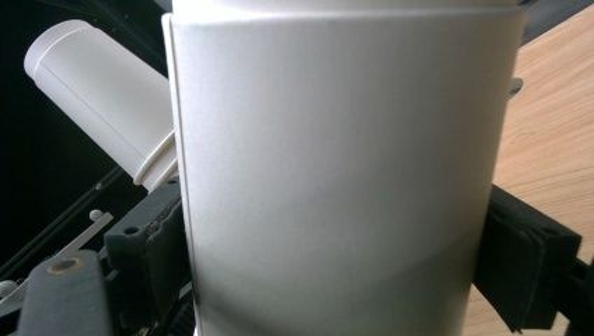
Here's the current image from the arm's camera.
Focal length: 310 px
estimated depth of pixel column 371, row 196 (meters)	0.06
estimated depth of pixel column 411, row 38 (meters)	0.05
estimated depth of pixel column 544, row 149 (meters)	0.26
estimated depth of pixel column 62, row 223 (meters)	1.15
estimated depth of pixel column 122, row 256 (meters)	0.06
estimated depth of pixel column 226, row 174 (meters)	0.06
